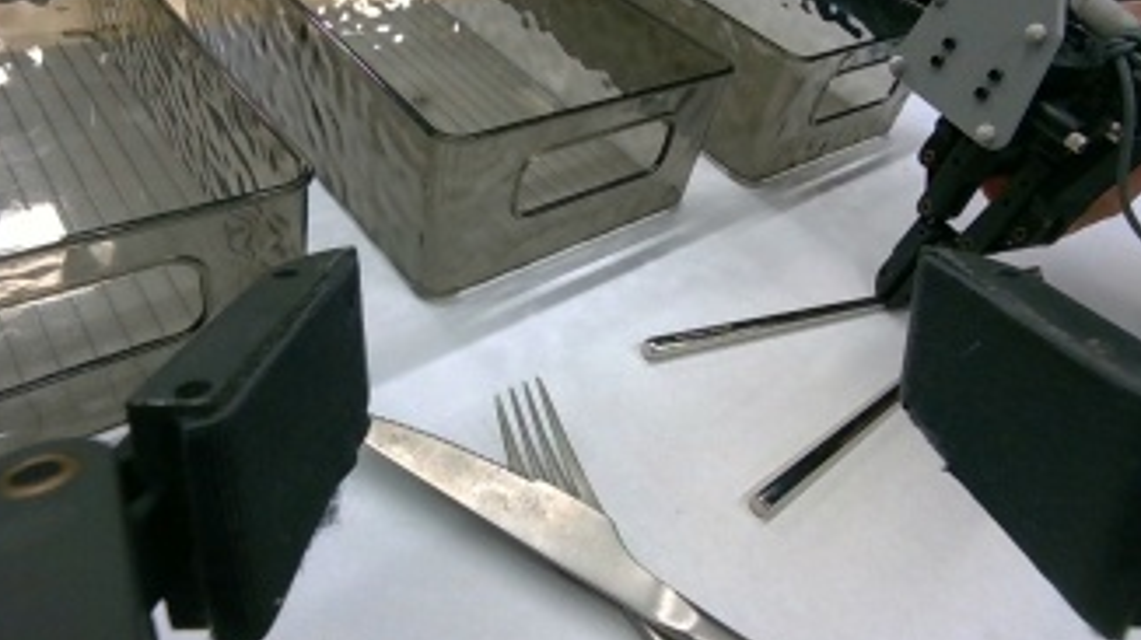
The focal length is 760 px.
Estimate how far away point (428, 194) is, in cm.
26.3
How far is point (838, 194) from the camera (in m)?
0.42
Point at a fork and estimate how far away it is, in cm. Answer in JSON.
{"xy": [537, 456], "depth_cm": 25.1}
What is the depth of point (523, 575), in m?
0.22
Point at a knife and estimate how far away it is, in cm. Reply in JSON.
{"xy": [565, 529], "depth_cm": 22.4}
